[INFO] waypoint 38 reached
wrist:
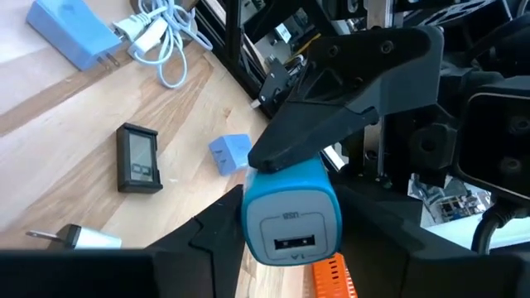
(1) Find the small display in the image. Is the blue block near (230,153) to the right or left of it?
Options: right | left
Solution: right
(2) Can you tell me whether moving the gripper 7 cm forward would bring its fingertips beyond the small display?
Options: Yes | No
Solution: No
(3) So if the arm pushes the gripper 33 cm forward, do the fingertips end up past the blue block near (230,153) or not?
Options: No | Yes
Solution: Yes
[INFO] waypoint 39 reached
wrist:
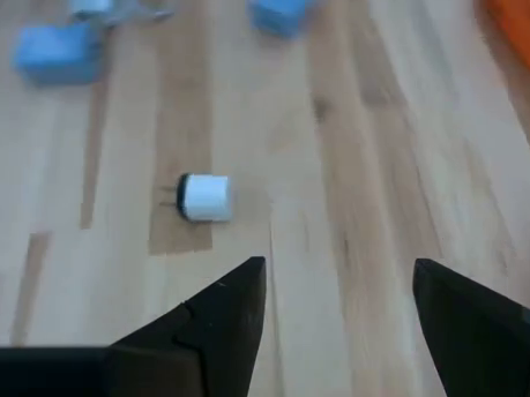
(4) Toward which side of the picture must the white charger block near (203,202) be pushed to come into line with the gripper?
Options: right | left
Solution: right
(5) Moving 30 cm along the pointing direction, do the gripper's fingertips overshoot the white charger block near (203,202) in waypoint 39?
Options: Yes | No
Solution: Yes
